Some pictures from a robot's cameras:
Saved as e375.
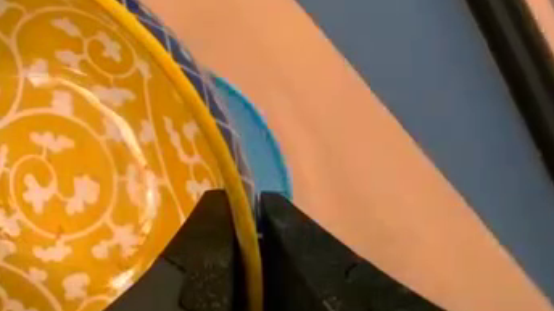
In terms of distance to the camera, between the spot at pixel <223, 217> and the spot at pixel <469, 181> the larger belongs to the spot at pixel <469, 181>.
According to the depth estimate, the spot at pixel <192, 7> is 26.0 cm from the camera.
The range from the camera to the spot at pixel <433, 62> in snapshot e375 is 31.5 cm.
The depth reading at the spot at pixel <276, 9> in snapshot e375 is 26.4 cm.
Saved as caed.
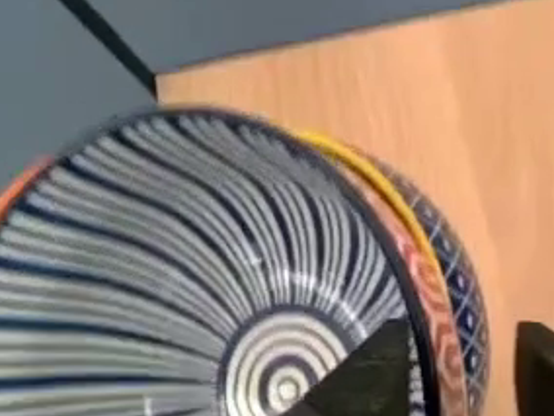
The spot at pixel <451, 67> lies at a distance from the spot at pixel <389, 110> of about 3.3 cm.
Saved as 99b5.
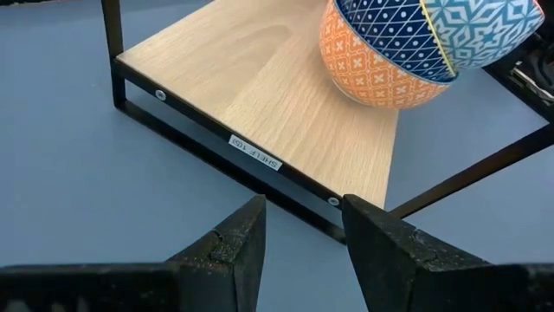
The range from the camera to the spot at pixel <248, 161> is 22.1 cm.
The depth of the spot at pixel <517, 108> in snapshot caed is 25.1 cm.
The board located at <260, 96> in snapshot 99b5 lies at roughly 20.1 cm from the camera.
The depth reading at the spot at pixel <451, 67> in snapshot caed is 26.3 cm.
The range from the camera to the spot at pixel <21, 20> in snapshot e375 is 10.7 cm.
